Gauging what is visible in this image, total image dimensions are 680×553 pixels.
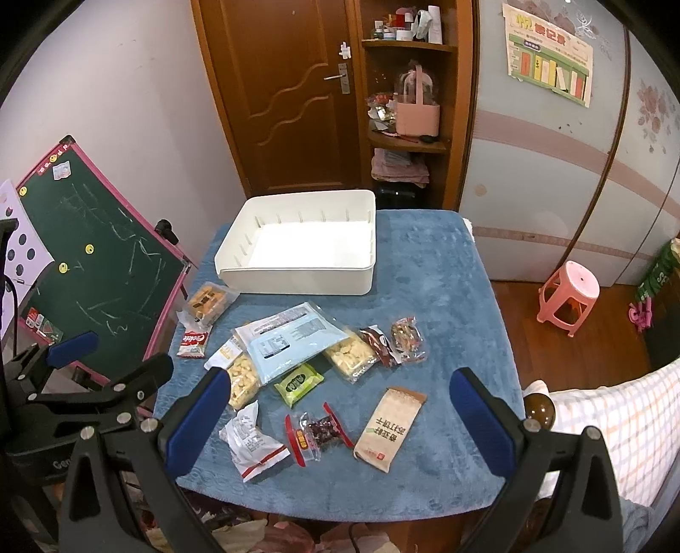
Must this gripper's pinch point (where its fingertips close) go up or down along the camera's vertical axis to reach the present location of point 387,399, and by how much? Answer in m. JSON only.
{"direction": "down", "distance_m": 0.123}

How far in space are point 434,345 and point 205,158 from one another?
4.997ft

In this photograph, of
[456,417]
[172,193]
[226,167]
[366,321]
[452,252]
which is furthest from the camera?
[226,167]

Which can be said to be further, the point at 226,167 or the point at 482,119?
the point at 226,167

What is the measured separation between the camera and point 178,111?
896 millimetres

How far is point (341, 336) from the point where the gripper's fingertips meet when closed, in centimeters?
27.1

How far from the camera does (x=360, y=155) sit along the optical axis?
4.822ft

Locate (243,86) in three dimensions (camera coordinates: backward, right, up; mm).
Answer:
(-1102, -576, 1227)

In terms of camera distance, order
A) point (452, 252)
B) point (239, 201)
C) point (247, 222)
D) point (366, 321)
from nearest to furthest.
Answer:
point (366, 321) < point (452, 252) < point (247, 222) < point (239, 201)

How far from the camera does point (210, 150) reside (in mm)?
1244

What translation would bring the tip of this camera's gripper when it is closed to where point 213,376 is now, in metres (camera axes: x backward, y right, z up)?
(0.032, -0.056, 0.001)

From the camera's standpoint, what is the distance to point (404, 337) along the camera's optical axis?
0.406 m

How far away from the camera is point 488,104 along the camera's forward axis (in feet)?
1.962

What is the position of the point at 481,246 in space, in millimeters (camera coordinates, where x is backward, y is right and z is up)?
(-1124, 686, 223)

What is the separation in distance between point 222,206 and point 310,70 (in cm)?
99.4

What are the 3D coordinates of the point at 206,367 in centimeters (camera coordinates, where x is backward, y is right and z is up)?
(-42.0, -24.6, -13.8)

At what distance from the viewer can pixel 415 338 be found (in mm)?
410

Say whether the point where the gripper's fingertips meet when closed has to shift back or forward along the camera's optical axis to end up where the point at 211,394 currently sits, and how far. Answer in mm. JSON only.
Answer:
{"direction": "back", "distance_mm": 39}

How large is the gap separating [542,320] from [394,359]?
1.211 meters

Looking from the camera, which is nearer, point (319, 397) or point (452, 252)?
point (319, 397)

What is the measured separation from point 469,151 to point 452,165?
3.59 inches

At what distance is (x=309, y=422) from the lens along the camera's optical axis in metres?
0.354

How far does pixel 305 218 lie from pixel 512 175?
0.840m

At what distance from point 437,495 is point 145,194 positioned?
1366mm

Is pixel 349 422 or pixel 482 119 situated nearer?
pixel 349 422

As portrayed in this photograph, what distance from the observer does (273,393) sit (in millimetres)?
396

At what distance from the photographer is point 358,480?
30.2 centimetres
